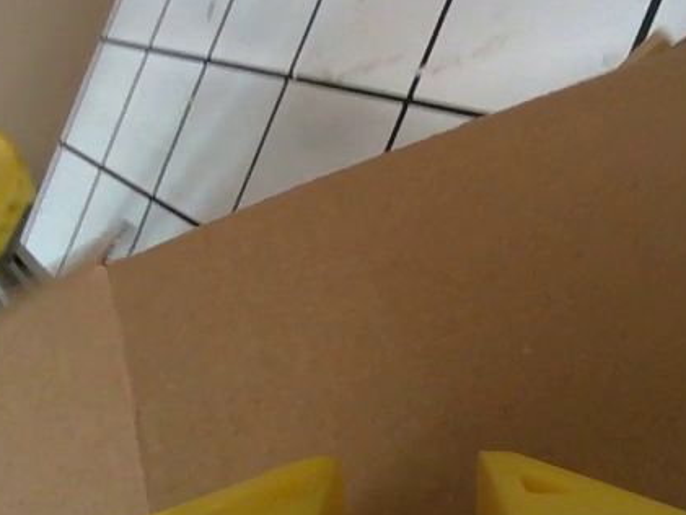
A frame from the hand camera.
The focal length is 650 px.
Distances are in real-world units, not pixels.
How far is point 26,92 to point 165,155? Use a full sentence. Point 165,155 lies at a distance from point 26,92 of about 29.1 cm.
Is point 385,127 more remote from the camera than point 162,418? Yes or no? Yes
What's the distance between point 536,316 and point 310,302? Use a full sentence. The distance of point 536,316 from point 310,302 is about 4.2 cm.
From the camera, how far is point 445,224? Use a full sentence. Seen from the camera, point 445,224 lies at a depth of 12.9 cm.
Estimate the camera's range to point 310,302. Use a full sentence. Judging by eye, point 310,302 is 12.3 cm from the camera.
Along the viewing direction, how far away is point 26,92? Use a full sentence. The camera's distance to point 26,92 comes out to 65.1 cm.
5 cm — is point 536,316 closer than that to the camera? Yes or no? No
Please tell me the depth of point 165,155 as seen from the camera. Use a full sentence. In this image, the depth of point 165,155 is roughly 44.8 cm.
